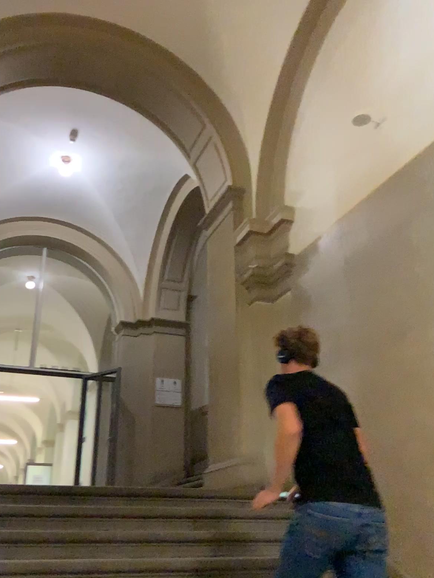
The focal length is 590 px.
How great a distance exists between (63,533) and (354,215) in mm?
3069

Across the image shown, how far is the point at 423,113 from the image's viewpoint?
3.99 m

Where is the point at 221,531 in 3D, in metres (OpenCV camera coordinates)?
(0.03, 1.63, 3.92)

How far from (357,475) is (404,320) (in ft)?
5.49

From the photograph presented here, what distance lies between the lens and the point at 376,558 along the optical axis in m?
2.24

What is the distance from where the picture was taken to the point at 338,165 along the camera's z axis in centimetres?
490

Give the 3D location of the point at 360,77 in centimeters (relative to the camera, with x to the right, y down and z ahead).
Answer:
(114, -169, 478)

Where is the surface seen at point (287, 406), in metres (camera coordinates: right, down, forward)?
(0.29, 0.48, 2.38)

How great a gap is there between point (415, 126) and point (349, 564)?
291cm

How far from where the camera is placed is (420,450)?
3.50 metres

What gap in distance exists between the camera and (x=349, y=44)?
16.4 feet

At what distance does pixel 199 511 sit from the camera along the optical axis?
4.16 m

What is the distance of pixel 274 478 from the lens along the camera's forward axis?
89.5 inches

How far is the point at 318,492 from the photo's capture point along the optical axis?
2.31m

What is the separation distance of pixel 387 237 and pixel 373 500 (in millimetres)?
2244

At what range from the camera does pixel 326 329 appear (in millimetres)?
4734
